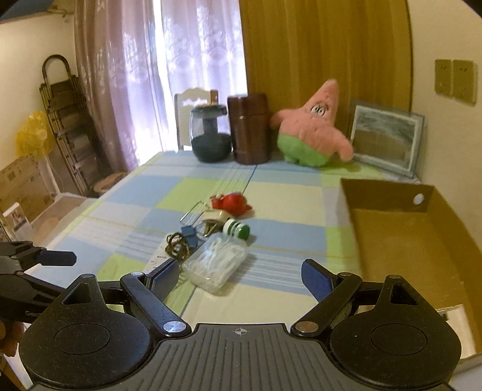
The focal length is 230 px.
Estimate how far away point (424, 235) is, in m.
0.302
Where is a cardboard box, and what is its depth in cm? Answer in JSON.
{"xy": [412, 235], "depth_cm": 30.8}
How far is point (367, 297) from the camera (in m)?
0.077
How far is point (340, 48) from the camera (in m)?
0.459
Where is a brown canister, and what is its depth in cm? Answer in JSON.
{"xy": [248, 112], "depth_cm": 54.5}
